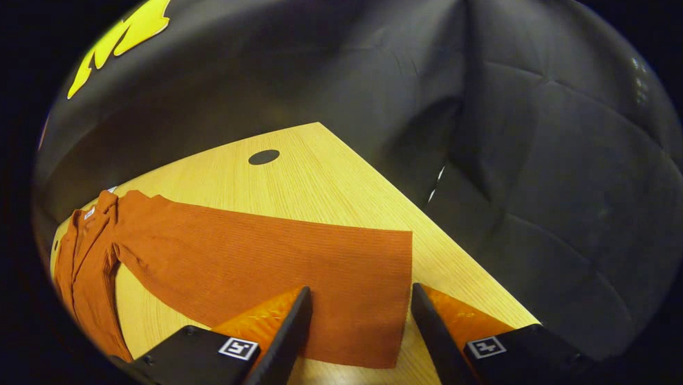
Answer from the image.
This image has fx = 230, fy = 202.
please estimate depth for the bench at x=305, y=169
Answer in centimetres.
31.0cm
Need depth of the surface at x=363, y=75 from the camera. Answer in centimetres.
42.8cm
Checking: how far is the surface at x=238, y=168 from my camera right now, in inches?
13.2in
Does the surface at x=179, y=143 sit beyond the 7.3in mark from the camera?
Yes
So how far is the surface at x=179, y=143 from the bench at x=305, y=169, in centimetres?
34.1cm
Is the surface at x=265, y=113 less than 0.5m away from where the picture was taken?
Yes
